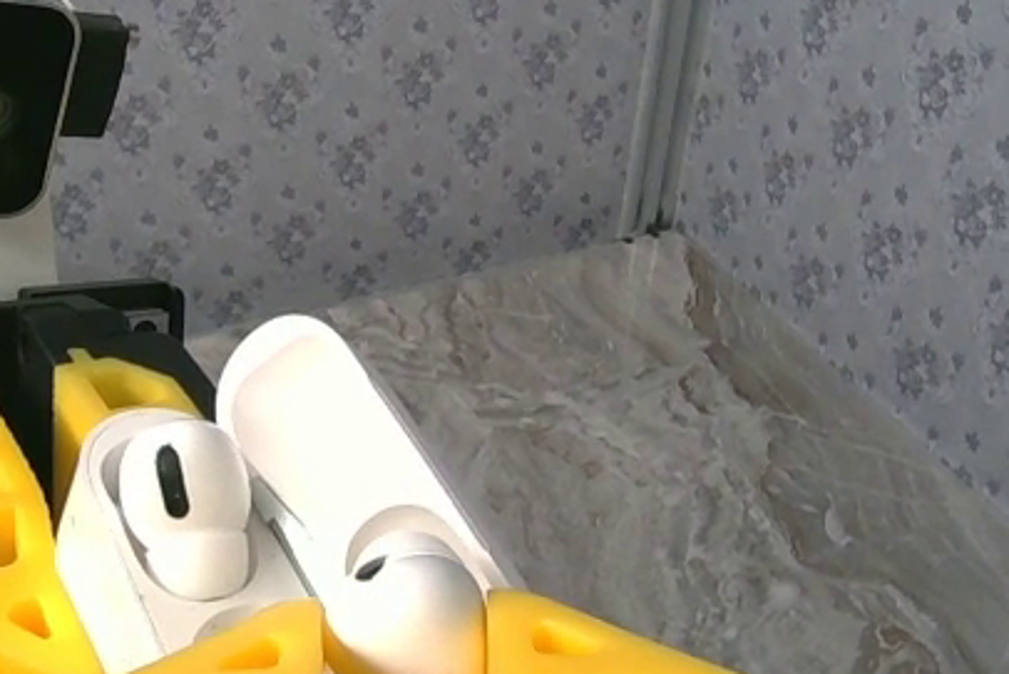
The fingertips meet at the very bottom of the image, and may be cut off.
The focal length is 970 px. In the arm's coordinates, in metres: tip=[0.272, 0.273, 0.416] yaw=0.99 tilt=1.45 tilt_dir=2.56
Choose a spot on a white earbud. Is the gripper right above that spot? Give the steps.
White earbud: pixel (406, 615)
Spot straight below the gripper: (407, 646)
Error right in the picture ~ 0.000 m
Error up in the picture ~ -0.005 m, ignoring height (the point only appears above the landing spot because of the viewpoint)
Picture right, in the arm's axes = (cos(yaw), sin(yaw)) = (cos(0.99), sin(0.99)) = (0.549, 0.836)
Picture up, in the arm's axes = (-sin(yaw), cos(yaw)) = (-0.836, 0.549)
Move = error right * picture right + error up * picture up = 0.000 * (0.549, 0.836) + (-0.005) * (-0.836, 0.549) = (0.004, -0.003) m
Target = tip + move = (0.272, 0.273) + (0.004, -0.003) = (0.276, 0.270) m
Length of the move = sqrt(0.004**2 + (-0.003)**2) = 0.005 m
Lined up (within 0.02 m)? 0.005 < 0.02, so yes
